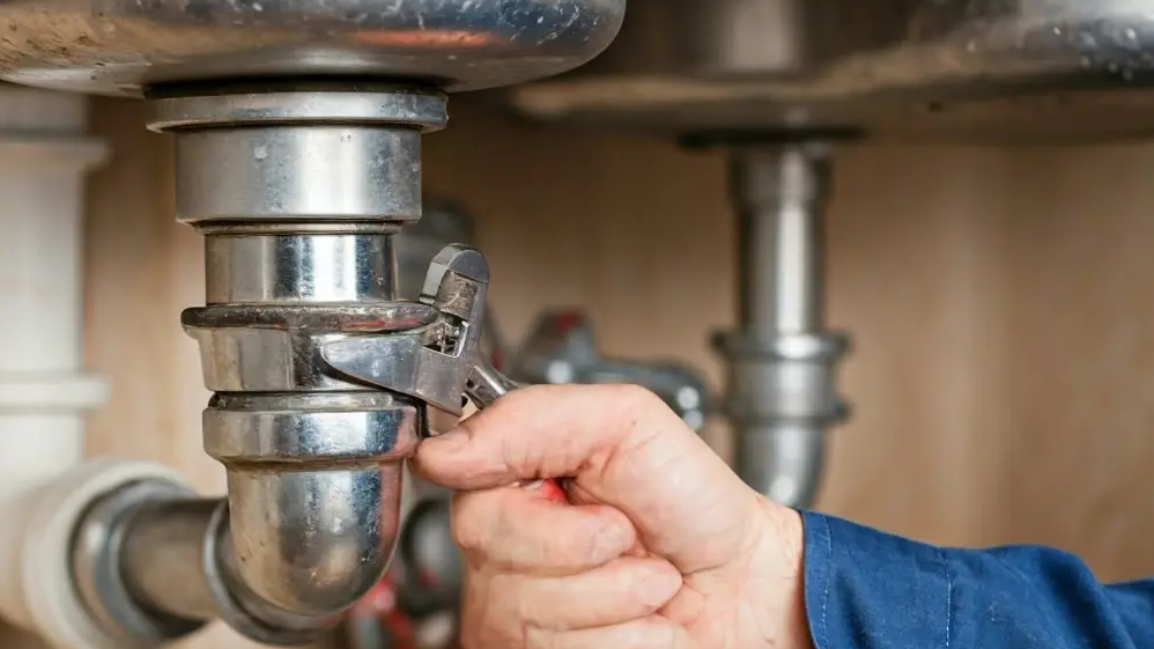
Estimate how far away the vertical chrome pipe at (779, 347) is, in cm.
82.9
